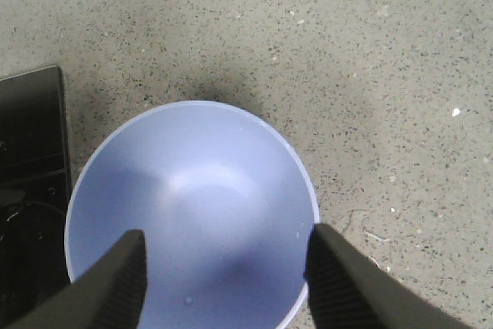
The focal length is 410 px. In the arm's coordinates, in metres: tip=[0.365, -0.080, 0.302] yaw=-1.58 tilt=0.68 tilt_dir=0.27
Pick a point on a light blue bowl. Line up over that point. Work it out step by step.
Light blue bowl: pixel (189, 221)
Where the gripper would land: (284, 260)
Gap right in the image: about -0.070 m
Gap up in the image: about 0.031 m
Image right, in the arm's axes = (cos(yaw), sin(yaw)) = (cos(-1.58), sin(-1.58)) = (-0.009, -1.000)
Image up, in the arm's axes = (-sin(yaw), cos(yaw)) = (1.000, -0.009)
Move = gap right * image right + gap up * image up = -0.070 * (-0.009, -1.000) + 0.031 * (1.000, -0.009) = (0.032, 0.070) m
Goal = tip + move = (0.365, -0.080) + (0.032, 0.070) = (0.397, -0.010) m
Length of the move = sqrt(0.032^2 + 0.070^2) = 0.077 m
Already lined up (within 0.02 m)? 0.077 >= 0.02, so no
